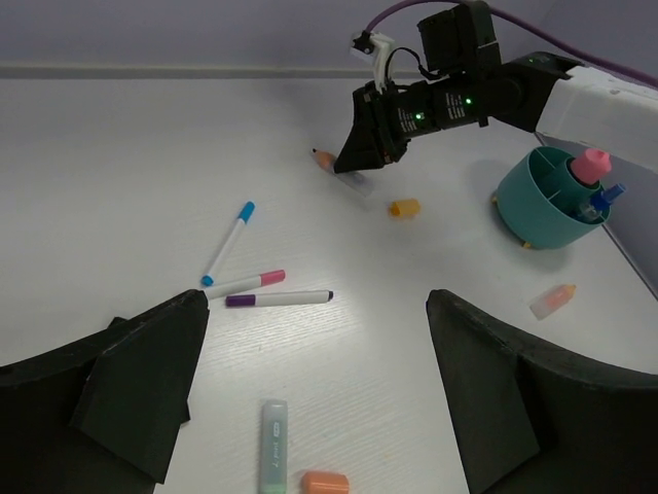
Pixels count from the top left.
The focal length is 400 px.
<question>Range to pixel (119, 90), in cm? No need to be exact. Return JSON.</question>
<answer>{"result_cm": 53}</answer>
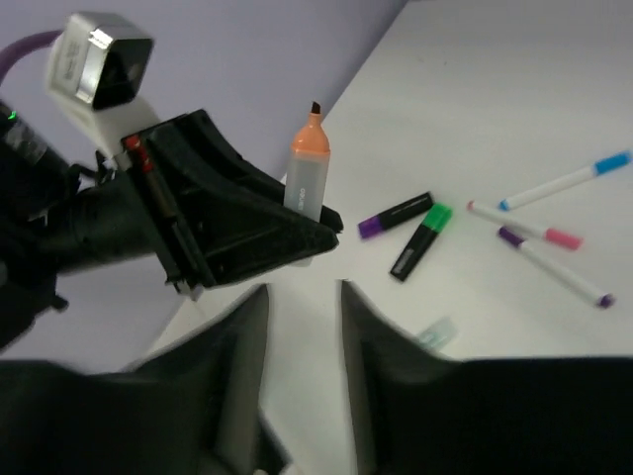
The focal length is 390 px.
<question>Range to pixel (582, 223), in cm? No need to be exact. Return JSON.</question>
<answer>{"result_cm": 37}</answer>
